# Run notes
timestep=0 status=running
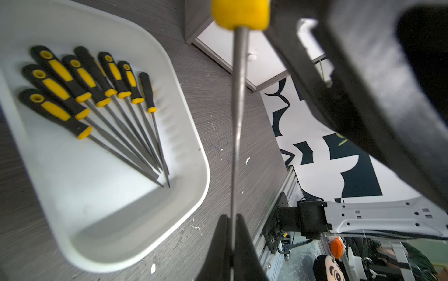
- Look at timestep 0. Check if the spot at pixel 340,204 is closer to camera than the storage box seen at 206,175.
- nope
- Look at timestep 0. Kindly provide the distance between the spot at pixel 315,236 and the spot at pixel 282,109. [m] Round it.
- 0.48 metres
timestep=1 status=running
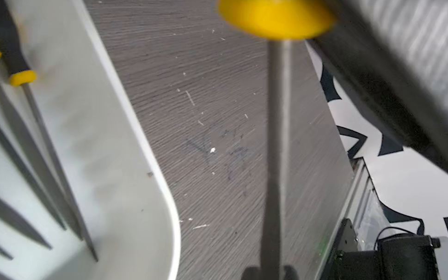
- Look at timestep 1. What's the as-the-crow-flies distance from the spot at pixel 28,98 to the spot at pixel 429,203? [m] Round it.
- 0.79 metres
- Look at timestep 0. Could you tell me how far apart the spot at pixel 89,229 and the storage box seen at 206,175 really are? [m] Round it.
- 0.14 metres
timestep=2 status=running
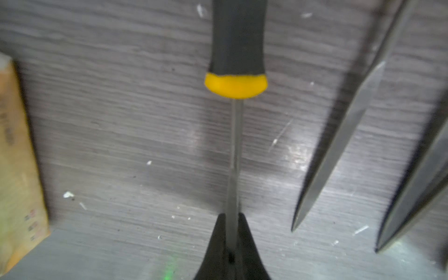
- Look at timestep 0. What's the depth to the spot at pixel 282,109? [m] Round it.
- 0.73 metres
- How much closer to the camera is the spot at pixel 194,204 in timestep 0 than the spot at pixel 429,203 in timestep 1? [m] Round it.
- 0.48 metres
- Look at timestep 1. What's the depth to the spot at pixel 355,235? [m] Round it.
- 0.55 metres
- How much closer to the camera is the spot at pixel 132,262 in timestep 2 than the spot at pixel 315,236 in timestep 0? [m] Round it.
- 0.28 metres
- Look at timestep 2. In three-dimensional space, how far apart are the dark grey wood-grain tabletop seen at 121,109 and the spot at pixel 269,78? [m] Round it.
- 0.07 metres
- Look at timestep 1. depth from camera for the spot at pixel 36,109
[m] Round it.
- 0.21 metres
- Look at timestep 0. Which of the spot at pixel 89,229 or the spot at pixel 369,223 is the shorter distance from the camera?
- the spot at pixel 89,229
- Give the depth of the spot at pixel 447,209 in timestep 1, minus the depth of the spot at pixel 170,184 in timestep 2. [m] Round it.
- 0.58 metres
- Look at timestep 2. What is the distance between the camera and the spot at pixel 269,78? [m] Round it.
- 0.06 metres
